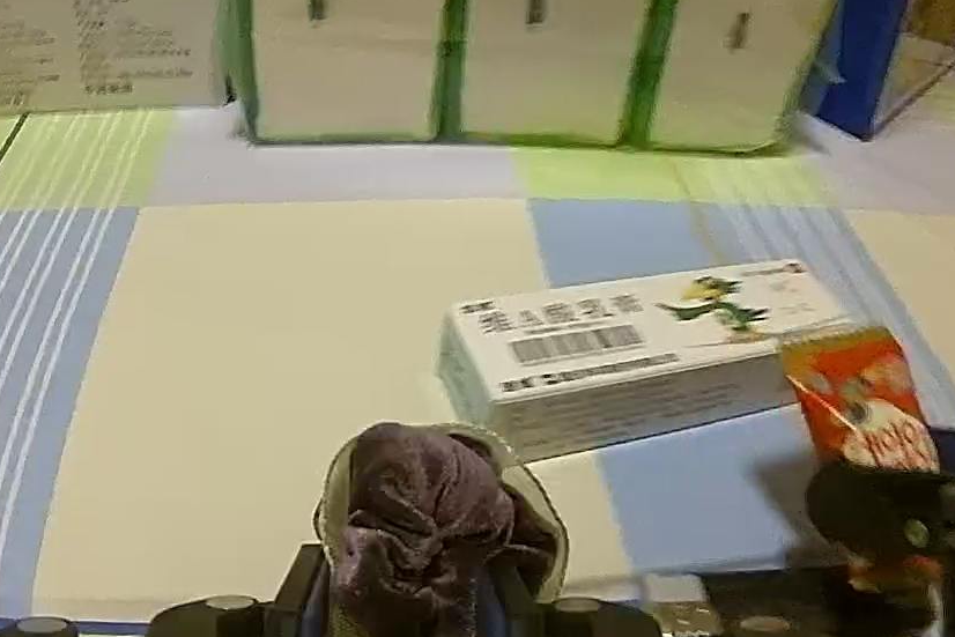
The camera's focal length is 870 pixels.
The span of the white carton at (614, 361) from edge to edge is 0.045 m.
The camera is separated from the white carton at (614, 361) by 0.223 m.
